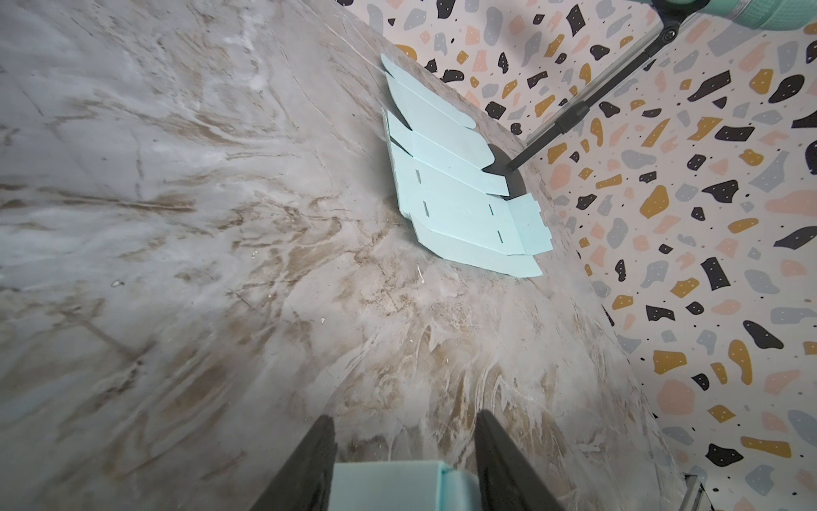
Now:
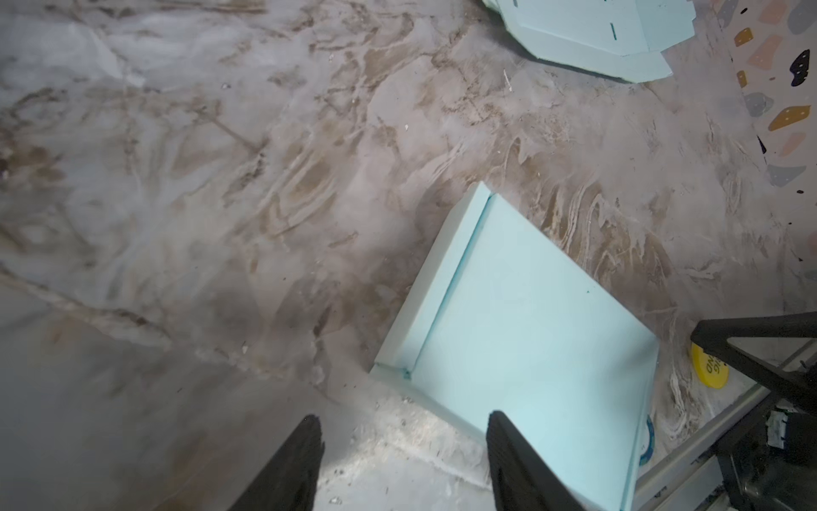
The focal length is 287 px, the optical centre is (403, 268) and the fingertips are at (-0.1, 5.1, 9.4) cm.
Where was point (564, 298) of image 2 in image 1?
out of view
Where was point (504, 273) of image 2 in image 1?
out of view
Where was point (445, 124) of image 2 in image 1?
[362, 315]
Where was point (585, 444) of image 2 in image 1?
out of view
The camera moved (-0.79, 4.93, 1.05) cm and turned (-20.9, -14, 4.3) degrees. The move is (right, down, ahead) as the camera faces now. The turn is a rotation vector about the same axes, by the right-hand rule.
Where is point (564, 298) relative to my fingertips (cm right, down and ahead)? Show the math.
Same point in image 1: out of view, so can't triangulate
Depth by eye ≈ 15.8 cm
Right of the camera = (x - centre x) × depth / focal length = (564 - 403) × 15.8 / 287 = 8.9 cm
Down from the camera = (y - centre y) × depth / focal length = (298 - 268) × 15.8 / 287 = 1.7 cm
Offset = (right, down, depth) - fingertips = (8.9, 1.7, 15.8) - (-0.1, 5.1, 9.4) = (9.0, -3.4, 6.4) cm
If I closed now, would that point be between the fingertips? no
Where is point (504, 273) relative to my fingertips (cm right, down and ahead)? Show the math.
Same point in image 1: out of view, so can't triangulate
Depth by eye ≈ 14.5 cm
Right of the camera = (x - centre x) × depth / focal length = (504 - 403) × 14.5 / 287 = 5.1 cm
Down from the camera = (y - centre y) × depth / focal length = (273 - 268) × 14.5 / 287 = 0.3 cm
Offset = (right, down, depth) - fingertips = (5.1, 0.3, 14.5) - (-0.1, 5.1, 9.4) = (5.2, -4.8, 5.1) cm
If I closed now, would that point be between the fingertips? no
